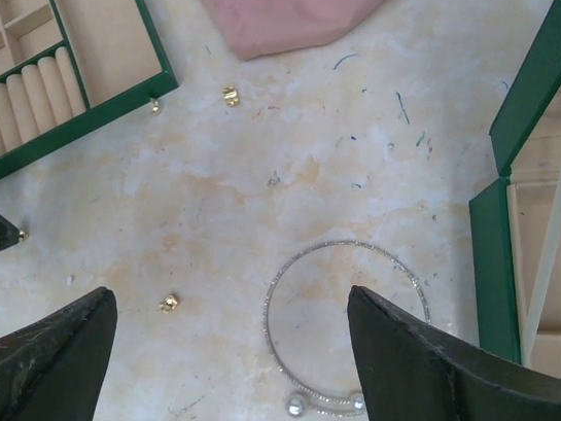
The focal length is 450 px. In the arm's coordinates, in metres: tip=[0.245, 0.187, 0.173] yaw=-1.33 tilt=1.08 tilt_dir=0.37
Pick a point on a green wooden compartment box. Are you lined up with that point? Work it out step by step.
Green wooden compartment box: pixel (7, 26)
Where the gripper would land, going straight down: (289, 311)
Offset right in the picture ≈ -0.224 m
Offset up in the picture ≈ 0.230 m
Picture right, in the arm's axes = (cos(yaw), sin(yaw)) = (cos(-1.33), sin(-1.33)) = (0.238, -0.971)
Picture up, in the arm's axes = (-sin(yaw), cos(yaw)) = (0.971, 0.238)
Move = offset right × picture right + offset up × picture up = -0.224 × (0.238, -0.971) + 0.230 × (0.971, 0.238) = (0.170, 0.272) m
Goal = tip + move = (0.245, 0.187) + (0.170, 0.272) = (0.415, 0.459) m
Distance to move = √(0.170² + 0.272²) = 0.321 m
Lined up (within 0.02 m)? 0.321 ≥ 0.02, so no
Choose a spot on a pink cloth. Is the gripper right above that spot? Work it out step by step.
Pink cloth: pixel (274, 18)
Where the gripper would land, going straight down: (289, 311)
Offset right in the picture ≈ -0.004 m
Offset up in the picture ≈ 0.207 m
Picture right, in the arm's axes = (cos(yaw), sin(yaw)) = (cos(-1.33), sin(-1.33)) = (0.238, -0.971)
Picture up, in the arm's axes = (-sin(yaw), cos(yaw)) = (0.971, 0.238)
Move = offset right × picture right + offset up × picture up = -0.004 × (0.238, -0.971) + 0.207 × (0.971, 0.238) = (0.200, 0.053) m
Goal = tip + move = (0.245, 0.187) + (0.200, 0.053) = (0.445, 0.240) m
Distance to move = √(0.200² + 0.053²) = 0.207 m
Lined up (within 0.02 m)? 0.207 ≥ 0.02, so no
